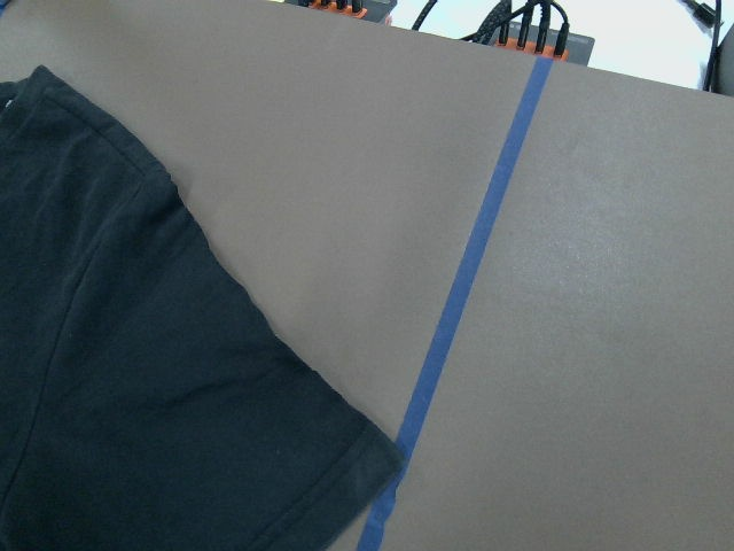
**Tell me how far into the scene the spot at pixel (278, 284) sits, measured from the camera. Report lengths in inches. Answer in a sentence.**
The z-distance from the camera to the spot at pixel (278, 284) is 11.8 in.

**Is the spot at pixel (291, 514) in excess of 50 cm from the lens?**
No

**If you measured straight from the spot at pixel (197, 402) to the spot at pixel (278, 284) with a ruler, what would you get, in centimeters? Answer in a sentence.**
Going straight from the spot at pixel (197, 402) to the spot at pixel (278, 284) covers 7.6 cm.

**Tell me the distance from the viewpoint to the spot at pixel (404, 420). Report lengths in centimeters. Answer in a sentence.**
The z-distance from the camera to the spot at pixel (404, 420) is 26.6 cm.

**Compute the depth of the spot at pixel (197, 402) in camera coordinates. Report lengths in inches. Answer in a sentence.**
From the viewpoint of this photo, the spot at pixel (197, 402) is 11.0 in away.

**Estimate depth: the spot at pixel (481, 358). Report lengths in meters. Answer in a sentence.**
The camera sees the spot at pixel (481, 358) at a depth of 0.272 m.

